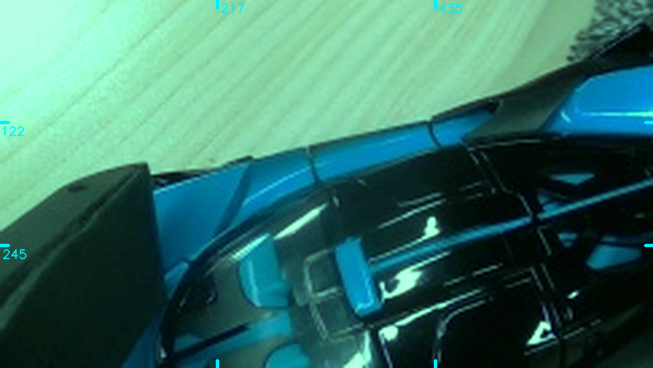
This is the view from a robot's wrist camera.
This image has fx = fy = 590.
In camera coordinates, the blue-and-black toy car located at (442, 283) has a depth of 8.5 centimetres.
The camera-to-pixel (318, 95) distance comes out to 14.6 centimetres.
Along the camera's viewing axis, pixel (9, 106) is 14.8 centimetres out.
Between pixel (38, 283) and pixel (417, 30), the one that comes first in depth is pixel (38, 283).
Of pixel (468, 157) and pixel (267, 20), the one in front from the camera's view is pixel (468, 157).
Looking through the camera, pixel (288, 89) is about 14.7 centimetres away.
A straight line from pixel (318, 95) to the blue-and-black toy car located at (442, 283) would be 7.4 centimetres long.
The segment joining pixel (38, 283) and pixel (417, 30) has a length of 11.8 centimetres.
